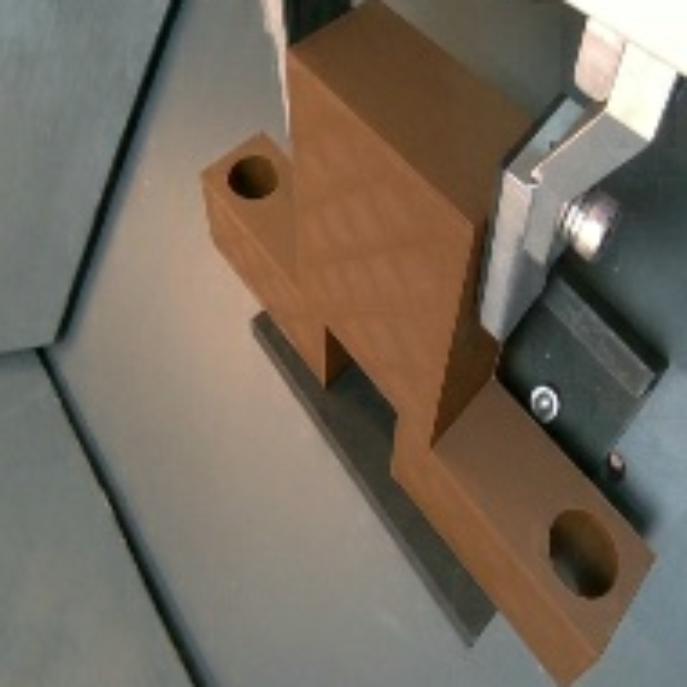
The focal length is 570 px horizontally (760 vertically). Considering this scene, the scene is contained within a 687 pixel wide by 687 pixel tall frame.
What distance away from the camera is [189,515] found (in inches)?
11.93

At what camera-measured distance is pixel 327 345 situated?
196mm

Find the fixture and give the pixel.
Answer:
[388,439]

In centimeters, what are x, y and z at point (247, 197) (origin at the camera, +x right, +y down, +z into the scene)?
(-4.0, -4.6, 23.7)

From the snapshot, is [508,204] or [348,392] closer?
[508,204]

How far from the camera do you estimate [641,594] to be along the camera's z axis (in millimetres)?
179

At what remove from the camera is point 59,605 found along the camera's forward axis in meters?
0.311

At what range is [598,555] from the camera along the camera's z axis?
0.530 ft

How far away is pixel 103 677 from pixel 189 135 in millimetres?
213

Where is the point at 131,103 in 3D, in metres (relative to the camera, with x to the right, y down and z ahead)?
(-0.116, -0.099, 0.313)

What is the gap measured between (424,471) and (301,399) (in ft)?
0.187

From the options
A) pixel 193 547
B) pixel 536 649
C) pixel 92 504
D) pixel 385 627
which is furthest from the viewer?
pixel 92 504

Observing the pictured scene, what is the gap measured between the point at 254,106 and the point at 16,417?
0.216 metres

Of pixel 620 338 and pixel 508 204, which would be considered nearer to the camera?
pixel 508 204

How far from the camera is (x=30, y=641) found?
0.995ft

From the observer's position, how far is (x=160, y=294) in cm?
31.4

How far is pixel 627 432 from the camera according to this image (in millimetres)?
181

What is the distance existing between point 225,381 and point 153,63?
0.143m
